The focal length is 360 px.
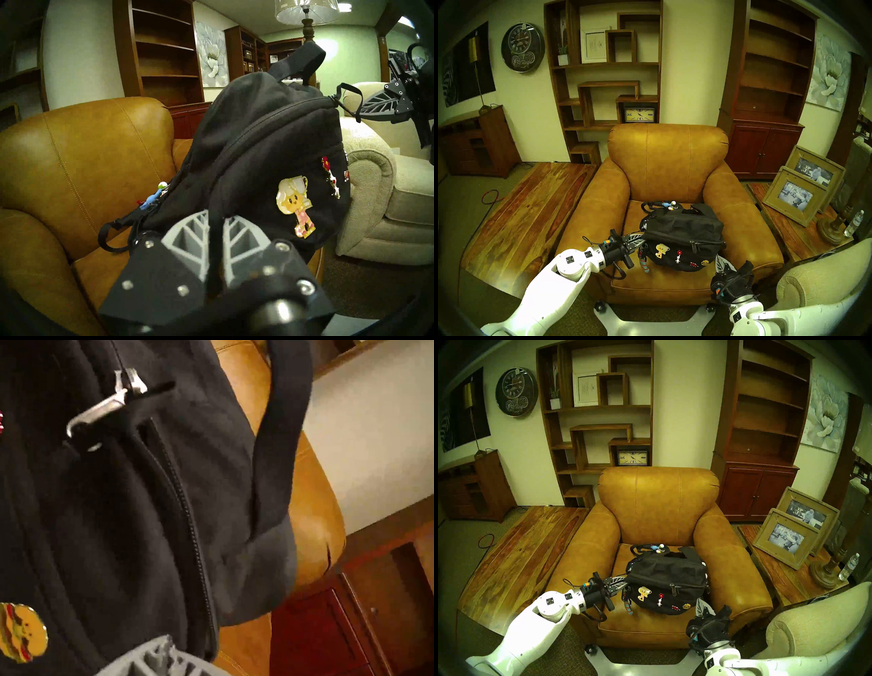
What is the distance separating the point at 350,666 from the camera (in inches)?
60.76

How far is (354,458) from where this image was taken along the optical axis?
176.9cm

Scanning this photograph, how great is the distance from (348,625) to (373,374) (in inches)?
44.80

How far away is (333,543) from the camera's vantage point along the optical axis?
87.2 centimetres

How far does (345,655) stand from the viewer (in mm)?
1535

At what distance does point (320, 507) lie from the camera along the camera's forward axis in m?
0.842

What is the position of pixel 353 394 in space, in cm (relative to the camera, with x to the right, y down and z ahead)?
(63.8, -53.2, 171.4)

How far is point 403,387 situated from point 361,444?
12.39 inches

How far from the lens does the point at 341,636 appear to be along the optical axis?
1.521 m

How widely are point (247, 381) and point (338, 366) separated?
1.002 meters

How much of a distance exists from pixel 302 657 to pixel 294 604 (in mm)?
273

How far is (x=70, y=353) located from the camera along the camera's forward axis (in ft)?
0.472

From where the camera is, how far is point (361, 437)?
1.746 m

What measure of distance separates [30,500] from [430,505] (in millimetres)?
1805

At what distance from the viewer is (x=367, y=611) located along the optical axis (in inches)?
74.54

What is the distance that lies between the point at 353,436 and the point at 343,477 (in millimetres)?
199

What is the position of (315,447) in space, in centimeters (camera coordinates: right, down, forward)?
(47.9, -29.5, 179.0)

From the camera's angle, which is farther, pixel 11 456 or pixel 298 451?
pixel 298 451

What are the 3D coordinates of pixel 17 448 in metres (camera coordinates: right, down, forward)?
(-0.091, -0.029, 0.154)
